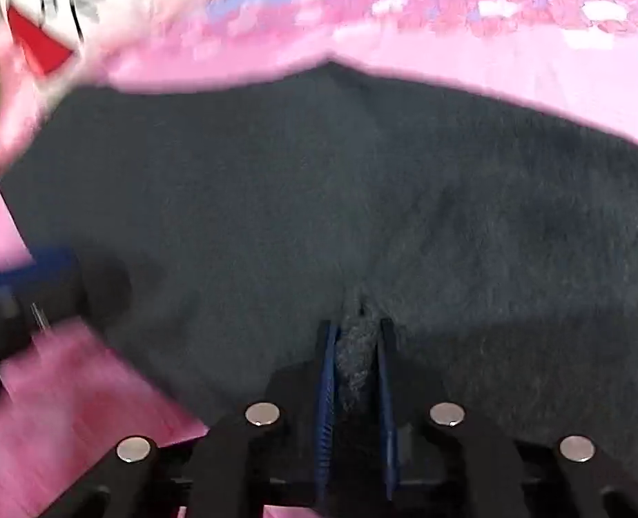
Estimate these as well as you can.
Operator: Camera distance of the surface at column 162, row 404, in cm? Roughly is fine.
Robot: Its depth is about 16 centimeters.
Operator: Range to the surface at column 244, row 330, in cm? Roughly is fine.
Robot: Its depth is about 17 centimeters.
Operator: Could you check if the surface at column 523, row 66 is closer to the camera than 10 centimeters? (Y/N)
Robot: N
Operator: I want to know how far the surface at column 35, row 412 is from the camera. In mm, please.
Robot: Its depth is about 184 millimeters.
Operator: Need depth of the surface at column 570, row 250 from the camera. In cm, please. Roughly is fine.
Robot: Its depth is about 13 centimeters.
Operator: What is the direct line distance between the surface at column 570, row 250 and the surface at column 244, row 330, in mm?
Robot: Somewhere around 125 millimeters.
